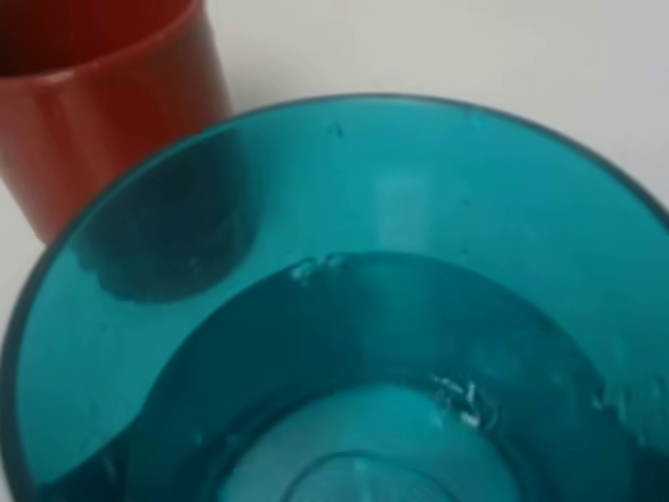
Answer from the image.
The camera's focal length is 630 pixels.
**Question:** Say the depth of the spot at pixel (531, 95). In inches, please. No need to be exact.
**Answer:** approx. 12 in

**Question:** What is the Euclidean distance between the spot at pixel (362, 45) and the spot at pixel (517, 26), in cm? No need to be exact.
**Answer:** approx. 9 cm

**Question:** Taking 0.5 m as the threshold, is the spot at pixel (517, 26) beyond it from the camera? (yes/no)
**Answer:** no

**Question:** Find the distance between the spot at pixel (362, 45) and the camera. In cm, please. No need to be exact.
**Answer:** approx. 36 cm

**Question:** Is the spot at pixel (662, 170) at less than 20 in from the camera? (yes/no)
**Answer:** yes

